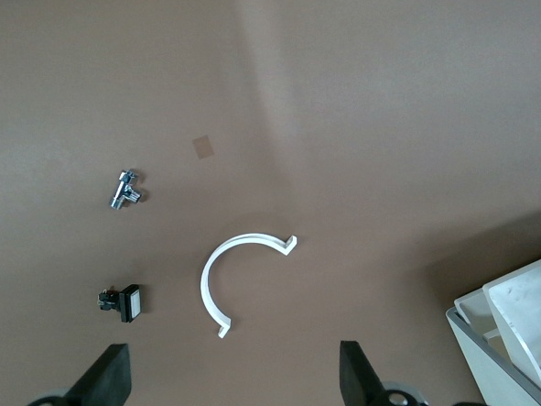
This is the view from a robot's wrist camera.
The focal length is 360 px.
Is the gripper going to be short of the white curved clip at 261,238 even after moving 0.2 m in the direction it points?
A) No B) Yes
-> B) Yes
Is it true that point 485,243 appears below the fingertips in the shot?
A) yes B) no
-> B) no
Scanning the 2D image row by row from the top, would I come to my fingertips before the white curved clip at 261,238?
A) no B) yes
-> A) no
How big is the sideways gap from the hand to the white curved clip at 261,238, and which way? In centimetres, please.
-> Right 1.3 cm.
